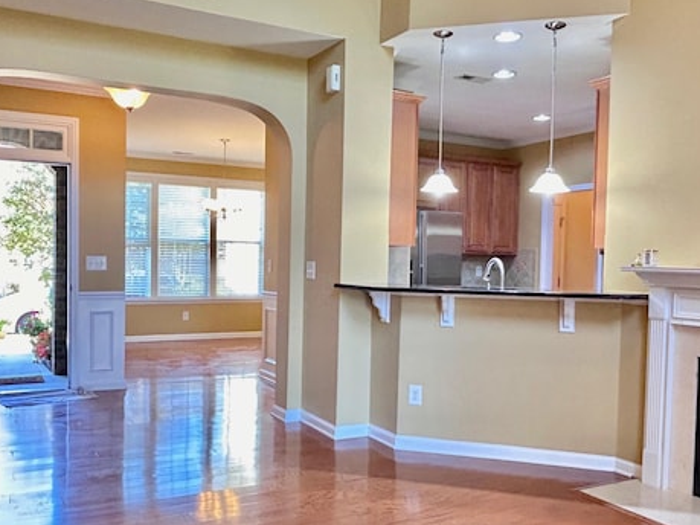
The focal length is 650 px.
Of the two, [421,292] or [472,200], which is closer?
[421,292]

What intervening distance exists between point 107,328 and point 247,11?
134 inches

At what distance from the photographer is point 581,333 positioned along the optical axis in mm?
3768

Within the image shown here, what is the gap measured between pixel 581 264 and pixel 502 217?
1.07 metres

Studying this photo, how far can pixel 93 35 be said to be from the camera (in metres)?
4.11

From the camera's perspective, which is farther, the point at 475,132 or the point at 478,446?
the point at 475,132

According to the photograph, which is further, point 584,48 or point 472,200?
point 472,200

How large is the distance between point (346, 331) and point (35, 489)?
206cm

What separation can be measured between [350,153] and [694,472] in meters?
2.77

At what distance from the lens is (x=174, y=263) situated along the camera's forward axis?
32.1 feet

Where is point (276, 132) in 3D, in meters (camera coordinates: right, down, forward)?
(-0.55, -0.98, 4.91)

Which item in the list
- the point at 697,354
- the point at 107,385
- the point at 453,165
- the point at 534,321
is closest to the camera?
the point at 697,354

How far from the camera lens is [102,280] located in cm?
597

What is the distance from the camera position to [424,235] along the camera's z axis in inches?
264

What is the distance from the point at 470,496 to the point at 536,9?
2.78m

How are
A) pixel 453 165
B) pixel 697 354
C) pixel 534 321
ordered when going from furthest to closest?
pixel 453 165, pixel 534 321, pixel 697 354

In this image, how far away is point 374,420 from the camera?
14.5ft

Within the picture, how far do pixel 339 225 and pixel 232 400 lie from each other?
2090mm

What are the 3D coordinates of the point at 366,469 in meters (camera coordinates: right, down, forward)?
(0.10, 1.21, 3.74)

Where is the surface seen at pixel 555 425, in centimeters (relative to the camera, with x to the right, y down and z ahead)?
(123, 97, 383)

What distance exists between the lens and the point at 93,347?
5966mm

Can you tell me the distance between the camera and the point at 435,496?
3286 mm

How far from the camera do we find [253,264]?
10.4 meters
